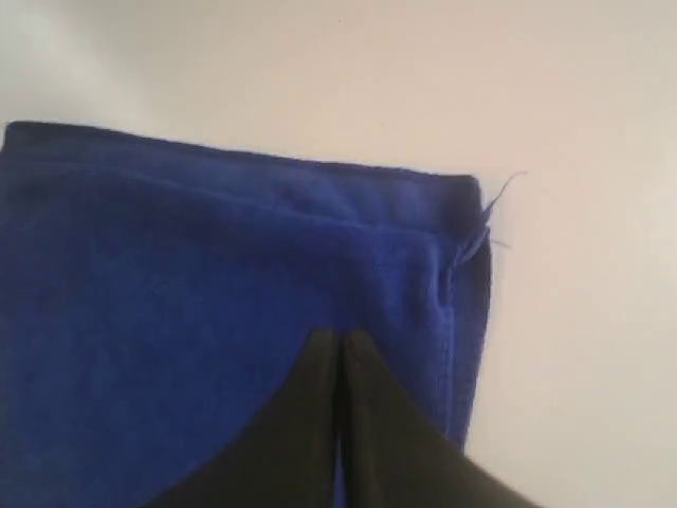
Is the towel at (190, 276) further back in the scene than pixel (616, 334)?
yes
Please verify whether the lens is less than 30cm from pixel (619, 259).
yes
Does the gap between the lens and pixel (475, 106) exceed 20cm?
yes
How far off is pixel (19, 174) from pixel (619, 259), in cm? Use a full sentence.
Pixel (619, 259) and pixel (19, 174) are 32.4cm apart.
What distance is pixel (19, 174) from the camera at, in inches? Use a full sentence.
Pixel (19, 174) appears at a camera distance of 12.3in.
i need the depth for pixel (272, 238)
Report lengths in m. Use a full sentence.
The estimated depth of pixel (272, 238) from the camera is 0.259m.
